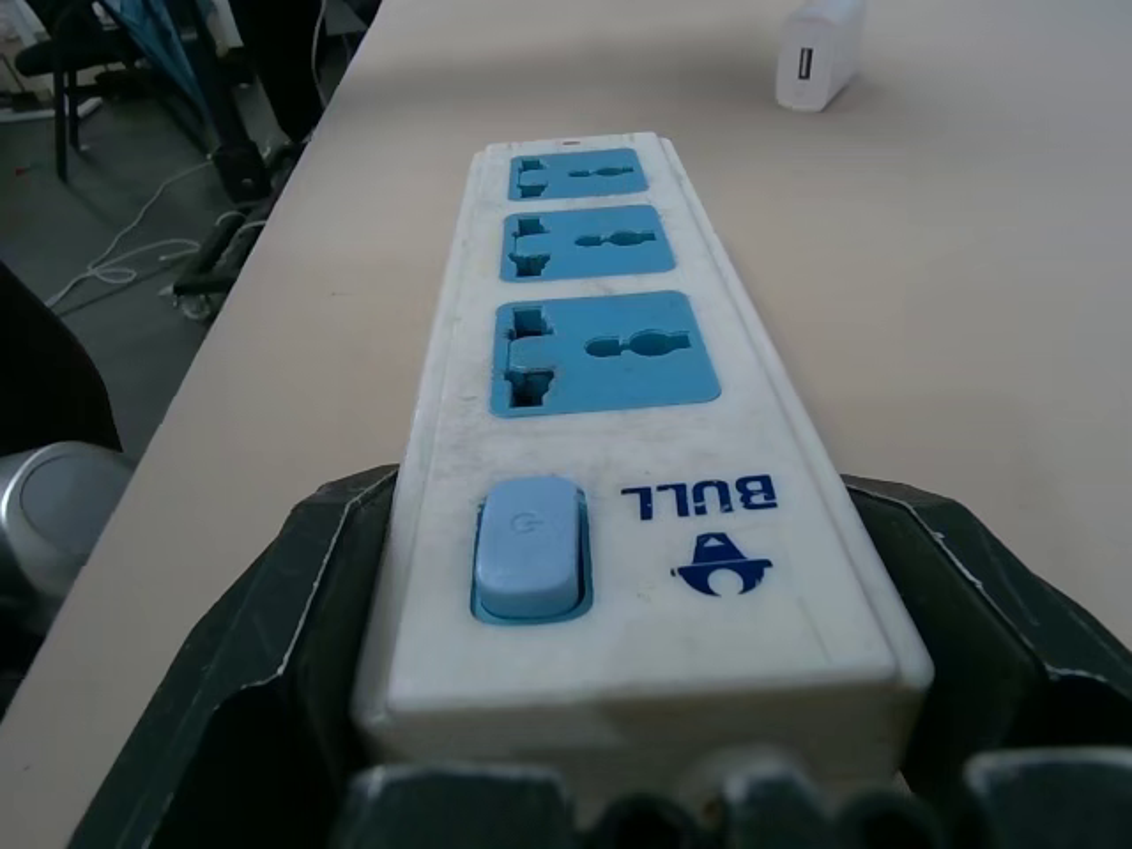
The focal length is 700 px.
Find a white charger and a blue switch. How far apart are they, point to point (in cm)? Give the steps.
White charger: pixel (819, 52), depth ≈ 26.0 cm
Blue switch: pixel (533, 543), depth ≈ 6.9 cm
Difference in the image plane ≈ 18.3 cm
Depth difference = 26.0 − 6.9 = 19.1 cm
Straight-line distance = √(difference in the image plane² + depth difference²) = √(18.3² + 19.1²) = 26.5 cm
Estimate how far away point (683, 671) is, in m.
0.062
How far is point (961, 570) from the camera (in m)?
0.064
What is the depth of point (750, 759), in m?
0.065
